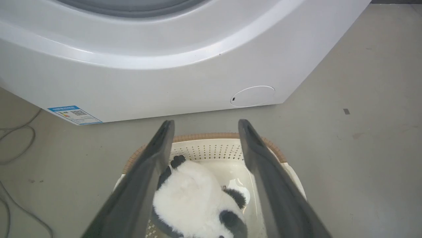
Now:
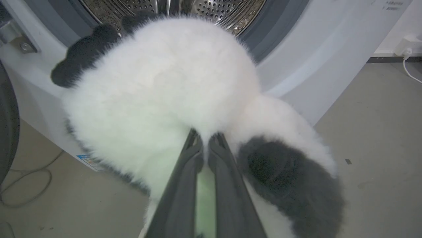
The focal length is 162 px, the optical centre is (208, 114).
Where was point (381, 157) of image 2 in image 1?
[383, 108]
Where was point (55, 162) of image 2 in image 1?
[37, 119]
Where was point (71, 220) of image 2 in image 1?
[59, 173]
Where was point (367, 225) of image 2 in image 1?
[355, 174]
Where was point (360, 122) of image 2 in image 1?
[365, 70]
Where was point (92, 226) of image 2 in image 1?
[79, 177]
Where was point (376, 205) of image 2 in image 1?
[368, 156]
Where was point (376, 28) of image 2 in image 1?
out of view
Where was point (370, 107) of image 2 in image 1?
[379, 53]
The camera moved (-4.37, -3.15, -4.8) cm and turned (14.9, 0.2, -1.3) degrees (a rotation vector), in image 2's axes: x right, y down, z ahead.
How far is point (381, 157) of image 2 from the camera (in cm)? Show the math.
Match in image 1: (383, 108)
Lens distortion: too large to triangulate
Depth ≈ 53.4 cm
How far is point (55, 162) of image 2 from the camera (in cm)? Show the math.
Match in image 1: (37, 119)
Lens distortion: too large to triangulate
Depth ≈ 53.7 cm
